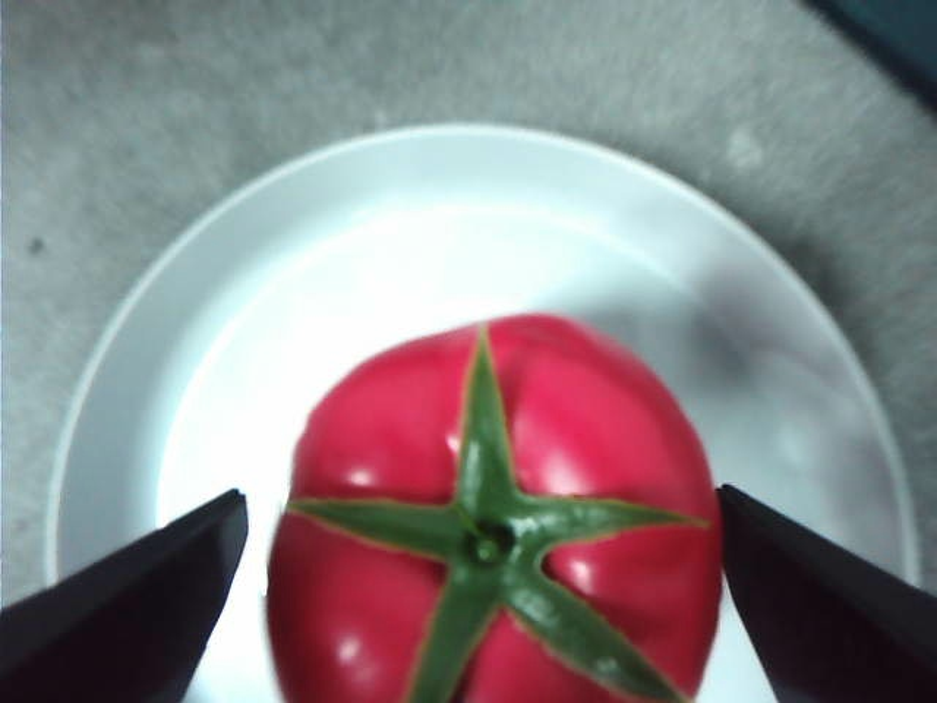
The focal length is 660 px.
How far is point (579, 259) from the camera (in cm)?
15.4
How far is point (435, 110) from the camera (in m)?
0.167
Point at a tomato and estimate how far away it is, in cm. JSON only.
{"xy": [499, 533], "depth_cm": 8.9}
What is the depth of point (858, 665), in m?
0.083
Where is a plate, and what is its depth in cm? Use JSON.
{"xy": [382, 240], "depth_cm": 16.2}
